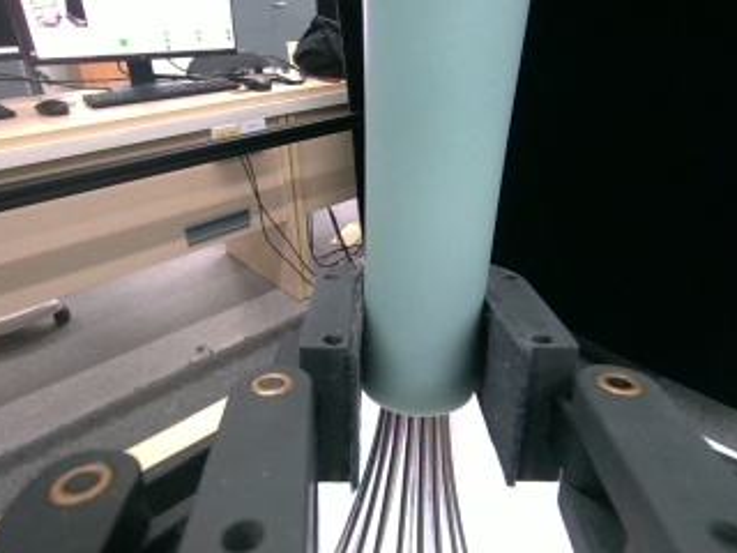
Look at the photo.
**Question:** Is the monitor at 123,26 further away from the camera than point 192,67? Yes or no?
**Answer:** No.

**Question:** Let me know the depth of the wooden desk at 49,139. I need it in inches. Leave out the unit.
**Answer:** 43.4

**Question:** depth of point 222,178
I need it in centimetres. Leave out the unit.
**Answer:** 143.2

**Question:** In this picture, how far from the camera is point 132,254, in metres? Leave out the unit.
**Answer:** 1.354

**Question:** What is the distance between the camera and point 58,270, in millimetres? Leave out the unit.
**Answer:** 1250

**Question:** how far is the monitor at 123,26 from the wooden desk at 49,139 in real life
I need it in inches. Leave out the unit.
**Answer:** 19.9

